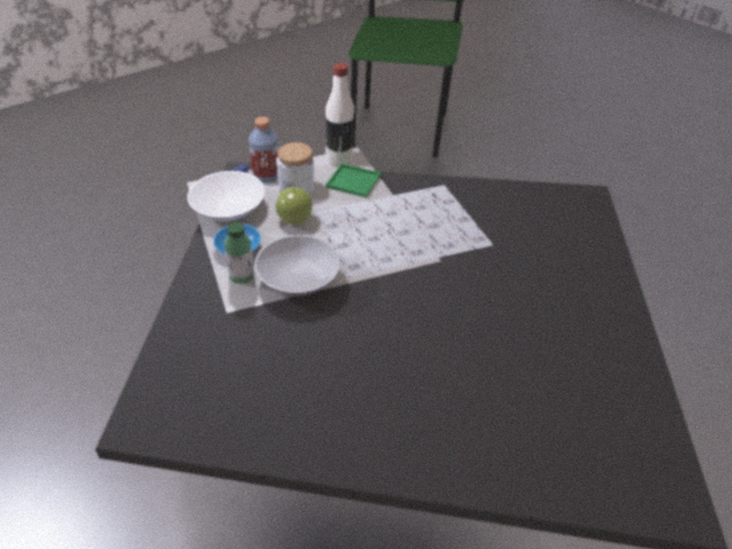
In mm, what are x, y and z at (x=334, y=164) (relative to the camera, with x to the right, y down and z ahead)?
(-75, -256, 1406)

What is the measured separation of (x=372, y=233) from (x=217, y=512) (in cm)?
86.8

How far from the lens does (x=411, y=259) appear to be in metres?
1.19

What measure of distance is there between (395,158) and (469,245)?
1638mm

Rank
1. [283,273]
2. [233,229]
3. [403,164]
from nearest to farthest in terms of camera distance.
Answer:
[233,229] → [283,273] → [403,164]

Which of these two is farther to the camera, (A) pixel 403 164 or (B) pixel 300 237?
(A) pixel 403 164

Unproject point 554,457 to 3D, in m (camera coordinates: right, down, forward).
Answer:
(0.258, 0.255, 0.904)

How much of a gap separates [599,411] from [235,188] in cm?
81.7

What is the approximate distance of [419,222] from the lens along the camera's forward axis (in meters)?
1.27

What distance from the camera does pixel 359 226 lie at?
49.43 inches

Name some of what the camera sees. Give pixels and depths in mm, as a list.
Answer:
- bowl (296,265): 1158 mm
- bottle (263,152): 1300 mm

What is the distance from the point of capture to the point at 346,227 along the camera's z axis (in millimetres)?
1251

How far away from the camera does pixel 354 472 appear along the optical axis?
863 millimetres

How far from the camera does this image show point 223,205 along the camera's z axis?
50.56 inches

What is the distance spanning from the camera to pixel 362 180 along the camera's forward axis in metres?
1.37

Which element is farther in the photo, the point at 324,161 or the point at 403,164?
the point at 403,164

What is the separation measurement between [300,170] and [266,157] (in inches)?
3.92

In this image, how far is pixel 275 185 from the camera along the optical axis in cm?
135.0
